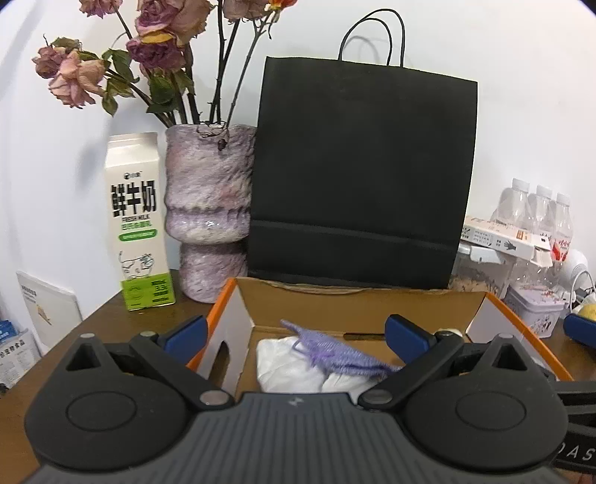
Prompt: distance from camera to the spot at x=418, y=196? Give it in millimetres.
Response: 289 millimetres

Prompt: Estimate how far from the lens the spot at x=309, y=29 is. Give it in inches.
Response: 13.1 inches

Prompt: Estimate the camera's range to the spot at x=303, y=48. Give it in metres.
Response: 0.346 metres

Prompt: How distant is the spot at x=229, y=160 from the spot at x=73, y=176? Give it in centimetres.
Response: 46.6 centimetres

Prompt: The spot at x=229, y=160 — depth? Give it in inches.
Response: 12.2 inches

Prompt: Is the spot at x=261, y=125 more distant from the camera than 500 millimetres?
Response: no

